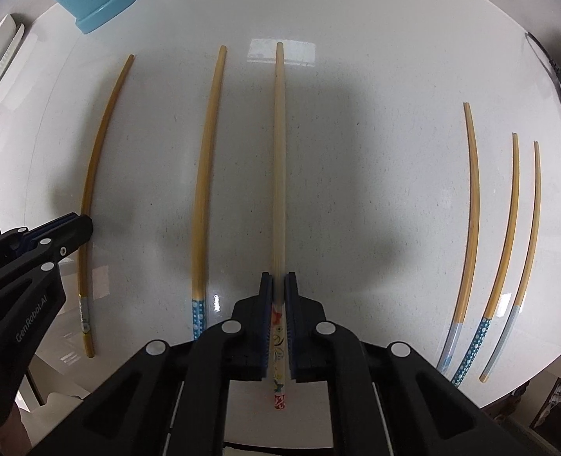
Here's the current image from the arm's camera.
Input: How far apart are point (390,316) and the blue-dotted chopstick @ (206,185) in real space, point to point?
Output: about 128 mm
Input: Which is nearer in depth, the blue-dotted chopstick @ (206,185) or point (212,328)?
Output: point (212,328)
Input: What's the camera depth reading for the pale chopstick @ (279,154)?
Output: about 122 mm
